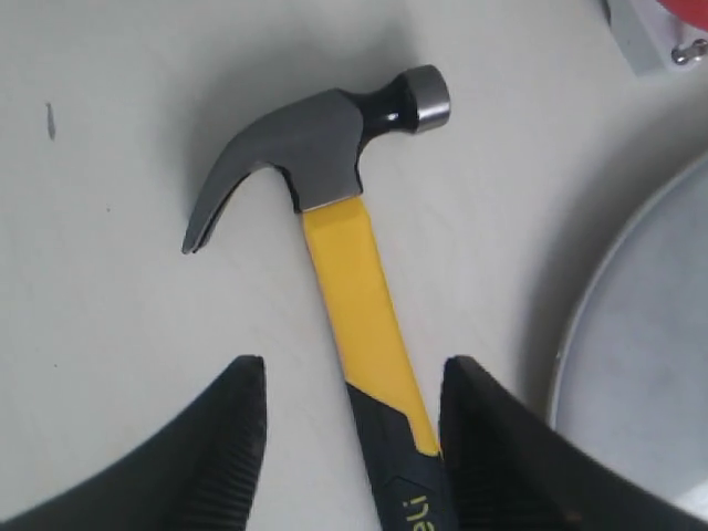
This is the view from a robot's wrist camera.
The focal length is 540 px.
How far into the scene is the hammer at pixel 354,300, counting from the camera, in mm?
199 millimetres

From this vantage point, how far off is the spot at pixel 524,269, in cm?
22.6 centimetres

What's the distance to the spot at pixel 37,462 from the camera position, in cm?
21.4 centimetres

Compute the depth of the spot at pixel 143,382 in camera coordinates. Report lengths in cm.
21.5 centimetres

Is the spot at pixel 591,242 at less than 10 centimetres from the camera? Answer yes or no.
no

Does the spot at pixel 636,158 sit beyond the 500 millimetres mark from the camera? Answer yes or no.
no

